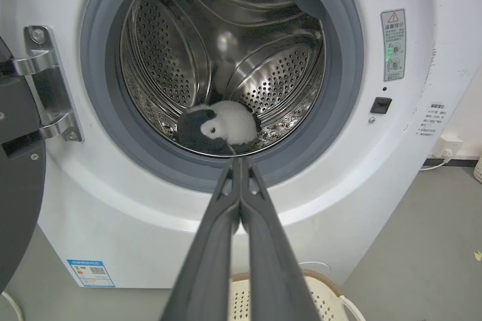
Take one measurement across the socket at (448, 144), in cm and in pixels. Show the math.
Real size ≈ 10.2 cm
Endpoints: (442, 158), (452, 136)
Size in pixels = √((452 − 442)² + (158 − 136)²) = 24 px
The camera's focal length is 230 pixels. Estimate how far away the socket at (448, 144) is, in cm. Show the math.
Distance = focal length × real size / size in pixels = 230 × 10.2 / 24 = 97.8 cm
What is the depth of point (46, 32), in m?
0.24
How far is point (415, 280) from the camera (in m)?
0.60
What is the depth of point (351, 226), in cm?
41.2
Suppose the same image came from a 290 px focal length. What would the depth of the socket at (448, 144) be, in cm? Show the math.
Distance = focal length × real size / size in pixels = 290 × 10.2 / 24 = 123.2 cm
